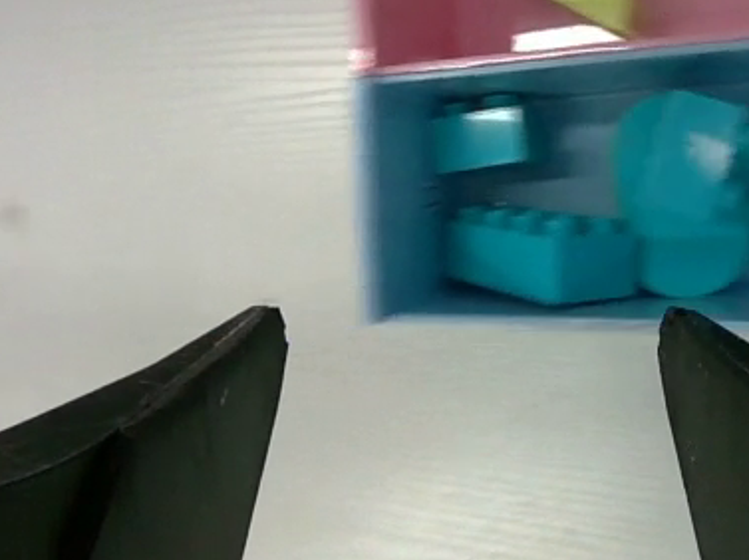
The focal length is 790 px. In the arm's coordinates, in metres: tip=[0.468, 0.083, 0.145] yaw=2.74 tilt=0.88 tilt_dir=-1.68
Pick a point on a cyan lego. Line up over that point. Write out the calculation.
Cyan lego: pixel (551, 259)
Going straight down, the gripper lands at: (565, 279)
Offset right in the image ≈ -0.005 m
Offset up in the image ≈ 0.006 m
Image right, in the arm's axes = (cos(yaw), sin(yaw)) = (cos(2.74), sin(2.74)) = (-0.920, 0.391)
Image up, in the arm's axes = (-sin(yaw), cos(yaw)) = (-0.391, -0.920)
Move = offset right * image right + offset up * image up = -0.005 * (-0.920, 0.391) + 0.006 * (-0.391, -0.920) = (0.002, -0.007) m
Goal = tip + move = (0.468, 0.083) + (0.002, -0.007) = (0.470, 0.076) m
Length of the move = sqrt(0.002^2 + (-0.007)^2) = 0.007 m
Already lined up (within 0.02 m)? 0.007 < 0.02, so yes
